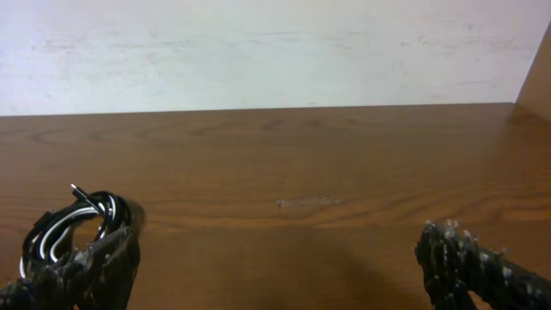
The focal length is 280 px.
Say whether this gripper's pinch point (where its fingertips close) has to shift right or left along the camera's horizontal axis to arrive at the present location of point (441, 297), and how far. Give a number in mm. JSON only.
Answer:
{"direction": "right", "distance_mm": 51}

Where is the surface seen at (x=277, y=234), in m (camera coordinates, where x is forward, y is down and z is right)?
(0.315, 0.091, 0.005)

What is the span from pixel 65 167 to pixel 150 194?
17.5cm

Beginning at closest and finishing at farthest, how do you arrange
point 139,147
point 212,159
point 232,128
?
point 212,159 < point 139,147 < point 232,128

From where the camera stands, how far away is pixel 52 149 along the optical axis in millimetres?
486

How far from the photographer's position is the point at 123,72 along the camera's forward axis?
0.570 meters

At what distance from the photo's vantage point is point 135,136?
52.0 centimetres

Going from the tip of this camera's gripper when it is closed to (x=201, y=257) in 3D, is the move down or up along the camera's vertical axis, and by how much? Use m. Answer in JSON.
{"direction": "down", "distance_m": 0.073}

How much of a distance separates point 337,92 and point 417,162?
239 millimetres

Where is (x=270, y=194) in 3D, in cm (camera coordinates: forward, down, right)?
(37.3, 5.4, -0.3)

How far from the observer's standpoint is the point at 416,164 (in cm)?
42.5

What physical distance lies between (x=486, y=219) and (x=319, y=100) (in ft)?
1.226

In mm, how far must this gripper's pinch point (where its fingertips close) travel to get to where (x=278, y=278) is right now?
193

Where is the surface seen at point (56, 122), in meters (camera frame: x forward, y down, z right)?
(0.579, -0.065, -0.453)

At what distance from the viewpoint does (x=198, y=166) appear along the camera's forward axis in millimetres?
432

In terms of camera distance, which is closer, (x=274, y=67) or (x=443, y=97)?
(x=274, y=67)

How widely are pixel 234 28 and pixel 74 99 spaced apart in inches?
15.00

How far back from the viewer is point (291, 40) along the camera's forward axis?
0.544 m

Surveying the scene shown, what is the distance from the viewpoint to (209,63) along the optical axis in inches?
22.19

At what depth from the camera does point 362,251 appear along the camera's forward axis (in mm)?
292

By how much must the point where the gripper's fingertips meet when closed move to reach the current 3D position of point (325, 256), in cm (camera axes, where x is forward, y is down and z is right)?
(19.4, 7.1, 5.4)

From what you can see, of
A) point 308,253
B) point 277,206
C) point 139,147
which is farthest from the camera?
point 139,147

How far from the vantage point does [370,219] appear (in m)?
0.331

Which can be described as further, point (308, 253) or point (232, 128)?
point (232, 128)

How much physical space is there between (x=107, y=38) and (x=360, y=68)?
0.504 metres

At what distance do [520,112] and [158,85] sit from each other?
75.4 centimetres
